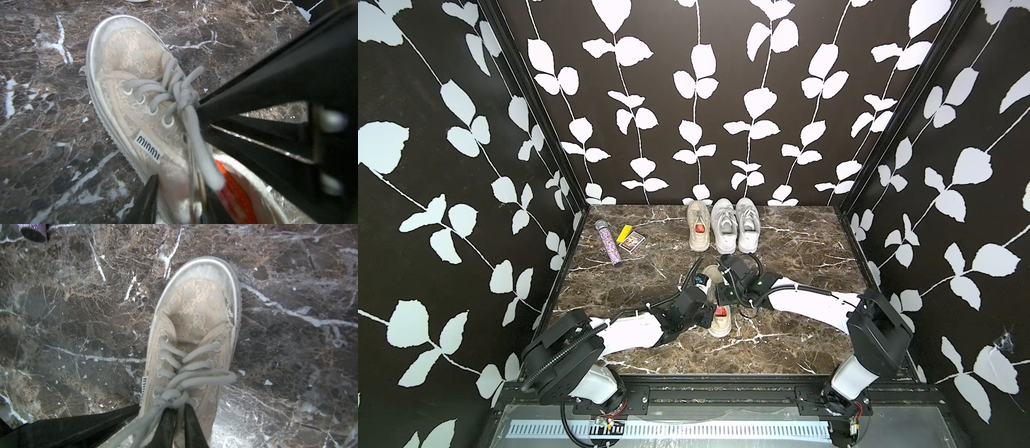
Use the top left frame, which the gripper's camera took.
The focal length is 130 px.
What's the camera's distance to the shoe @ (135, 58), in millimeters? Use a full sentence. The distance between the lens and the shoe @ (135, 58) is 132 mm.
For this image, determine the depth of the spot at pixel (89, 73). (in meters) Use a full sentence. Measured from the camera, the spot at pixel (89, 73) is 0.111 m away.
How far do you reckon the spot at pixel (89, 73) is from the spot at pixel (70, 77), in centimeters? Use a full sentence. Taking depth into account, the spot at pixel (89, 73) and the spot at pixel (70, 77) are 5.7 cm apart.
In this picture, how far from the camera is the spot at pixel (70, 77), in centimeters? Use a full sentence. The z-distance from the camera to the spot at pixel (70, 77) is 14.5 cm.
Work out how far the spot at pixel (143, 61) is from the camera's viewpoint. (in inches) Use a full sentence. The depth of the spot at pixel (143, 61) is 5.3 in.
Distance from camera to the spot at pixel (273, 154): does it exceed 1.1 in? yes
